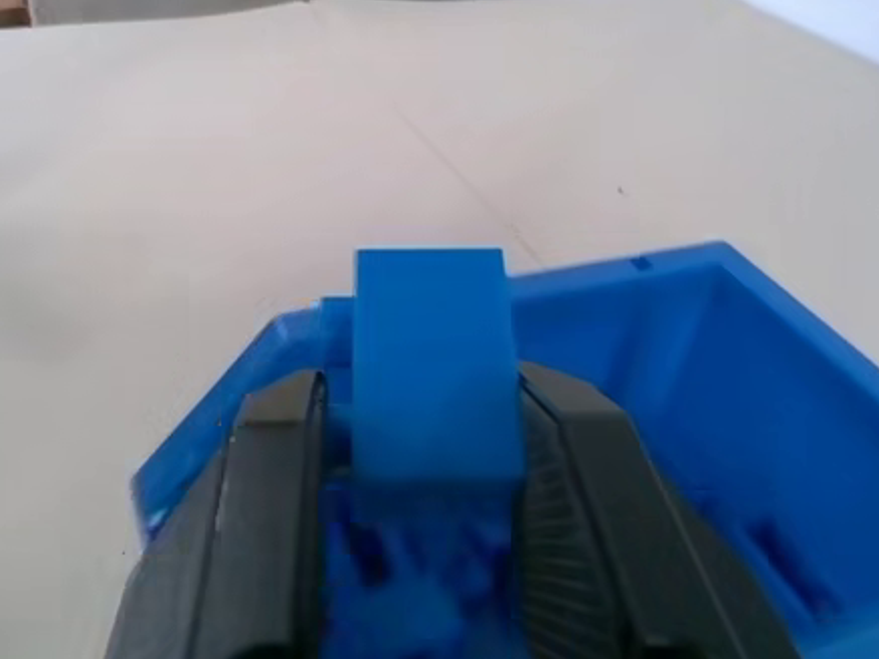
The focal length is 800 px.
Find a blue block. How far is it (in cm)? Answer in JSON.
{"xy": [433, 366], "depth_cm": 9.0}
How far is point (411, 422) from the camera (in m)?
0.086
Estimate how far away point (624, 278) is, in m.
0.216
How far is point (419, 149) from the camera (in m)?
0.450
